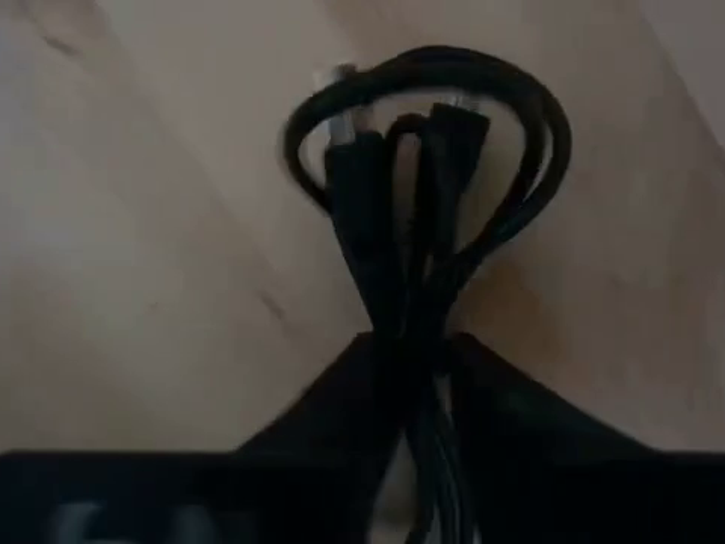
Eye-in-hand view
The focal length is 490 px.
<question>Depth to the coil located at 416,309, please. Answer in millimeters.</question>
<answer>approx. 97 mm</answer>
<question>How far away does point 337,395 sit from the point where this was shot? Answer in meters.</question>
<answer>approx. 0.075 m</answer>
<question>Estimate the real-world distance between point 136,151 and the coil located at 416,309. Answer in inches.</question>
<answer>approx. 2.7 in</answer>
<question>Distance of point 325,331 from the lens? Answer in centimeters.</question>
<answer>approx. 10.8 cm</answer>
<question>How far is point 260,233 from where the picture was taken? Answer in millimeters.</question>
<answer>approx. 106 mm</answer>
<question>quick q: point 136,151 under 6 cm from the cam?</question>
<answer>nope</answer>
